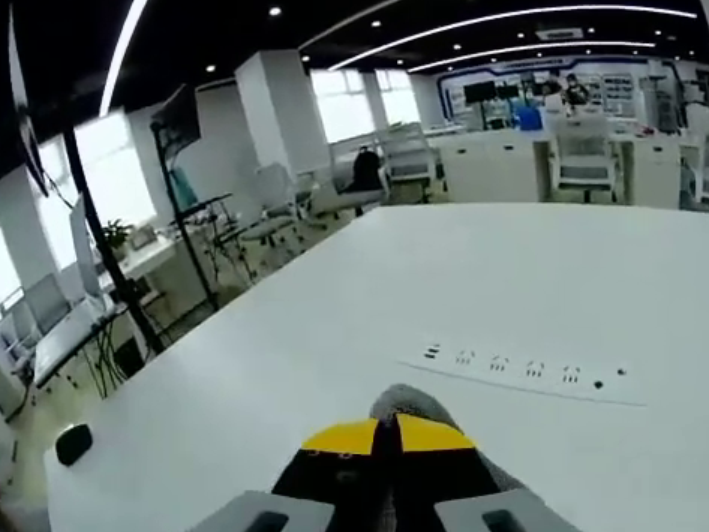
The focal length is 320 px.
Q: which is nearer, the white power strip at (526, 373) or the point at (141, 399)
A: the white power strip at (526, 373)
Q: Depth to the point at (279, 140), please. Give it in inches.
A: 159.6 inches
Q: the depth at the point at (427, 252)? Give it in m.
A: 0.628 meters
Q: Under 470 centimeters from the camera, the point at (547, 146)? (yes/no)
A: yes
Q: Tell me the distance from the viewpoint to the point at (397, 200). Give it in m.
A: 2.989 meters
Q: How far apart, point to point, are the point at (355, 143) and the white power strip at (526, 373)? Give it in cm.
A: 293.8 centimeters
